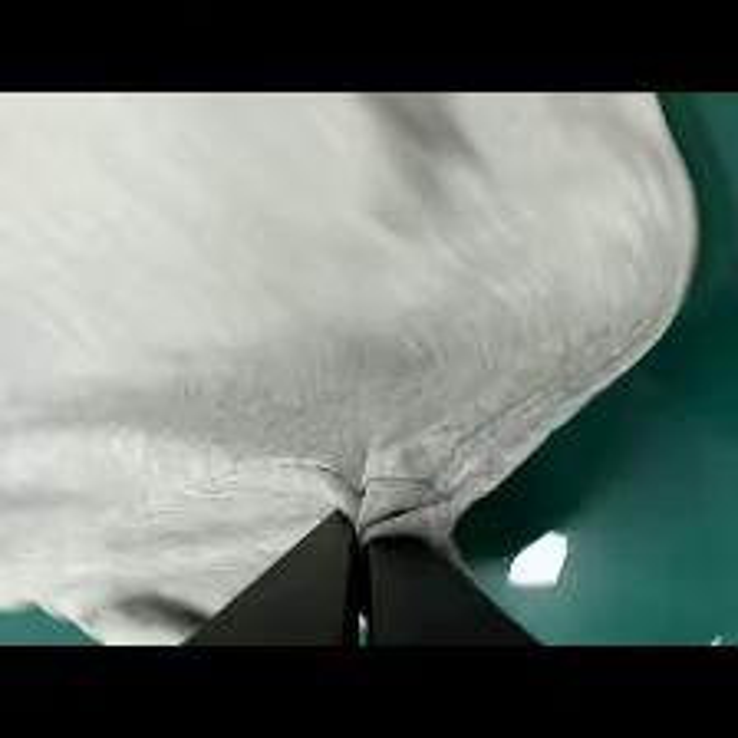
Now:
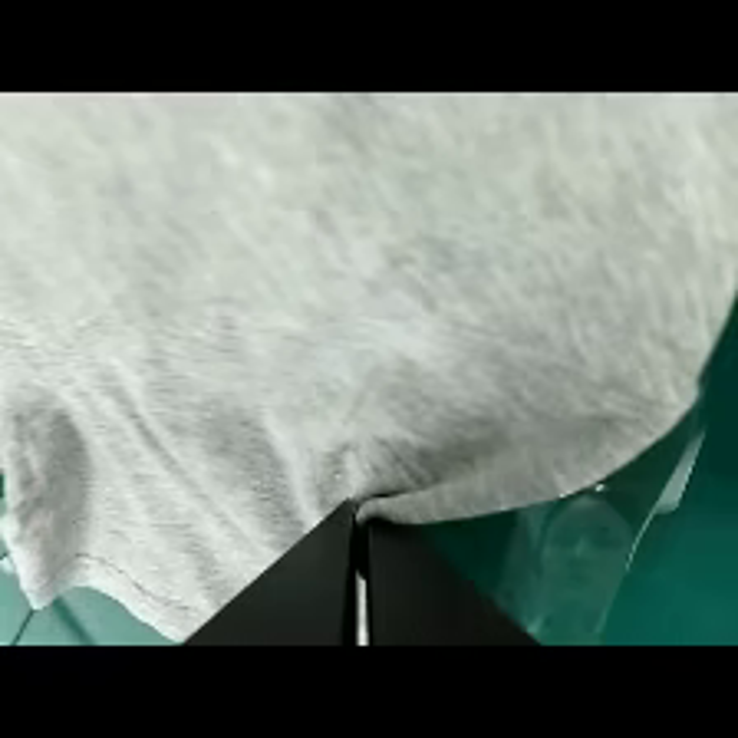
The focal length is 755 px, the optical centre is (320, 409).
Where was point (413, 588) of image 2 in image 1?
on the gripper
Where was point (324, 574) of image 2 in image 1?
on the gripper
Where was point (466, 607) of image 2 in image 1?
on the gripper
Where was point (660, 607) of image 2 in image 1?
out of view
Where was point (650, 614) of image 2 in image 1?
out of view
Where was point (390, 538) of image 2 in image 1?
on the gripper
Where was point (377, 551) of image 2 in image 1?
on the gripper
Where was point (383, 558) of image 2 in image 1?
on the gripper
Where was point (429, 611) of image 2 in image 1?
on the gripper
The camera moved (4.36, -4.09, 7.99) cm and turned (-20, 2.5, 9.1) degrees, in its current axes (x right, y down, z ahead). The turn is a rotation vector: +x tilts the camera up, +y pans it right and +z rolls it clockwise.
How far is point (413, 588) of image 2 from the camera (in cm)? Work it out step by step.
Match in image 1: it moves with the camera, so can't triangulate
Estimated depth ≈ 12.1 cm
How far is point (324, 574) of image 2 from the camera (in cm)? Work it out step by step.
Match in image 1: it moves with the camera, so can't triangulate
Estimated depth ≈ 12.7 cm
